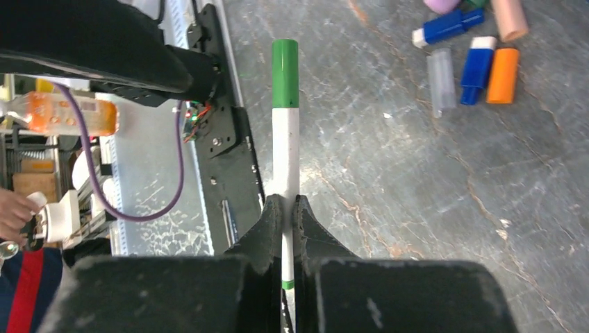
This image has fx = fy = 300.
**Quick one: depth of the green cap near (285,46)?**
The depth is 13.4 cm.

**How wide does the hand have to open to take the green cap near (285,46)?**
About 1.2 cm.

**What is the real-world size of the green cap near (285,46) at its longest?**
Somewhere around 3.0 cm.

